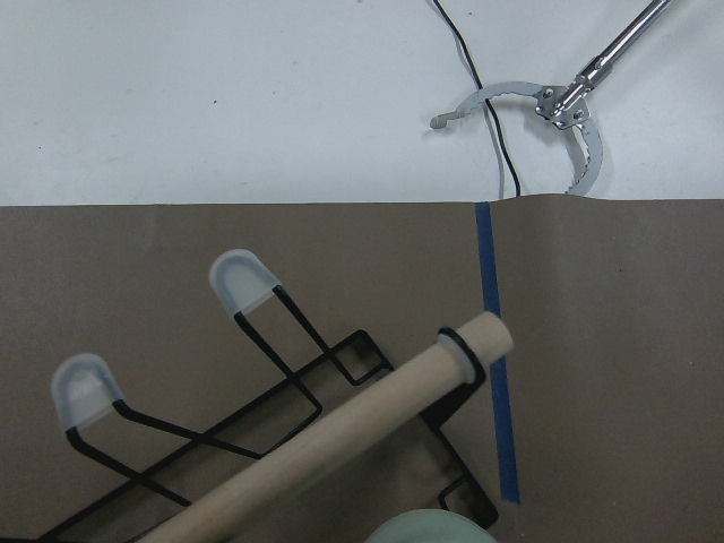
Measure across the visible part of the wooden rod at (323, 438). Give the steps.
True size ≈ 1.4 cm
Endpoints: (314, 423), (341, 465)
Apparent size = sqrt((341 - 314)^2 + (465 - 423)^2) = 50 px
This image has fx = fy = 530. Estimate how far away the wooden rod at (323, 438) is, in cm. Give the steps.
Distance = focal length * true size / apparent size = 530 * 1.4 / 50 = 14.8 cm
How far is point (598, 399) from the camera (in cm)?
32.0
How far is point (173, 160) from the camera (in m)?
0.516
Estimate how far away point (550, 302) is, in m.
0.343
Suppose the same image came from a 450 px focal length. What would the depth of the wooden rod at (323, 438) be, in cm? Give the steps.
Distance = focal length * true size / apparent size = 450 * 1.4 / 50 = 12.6 cm
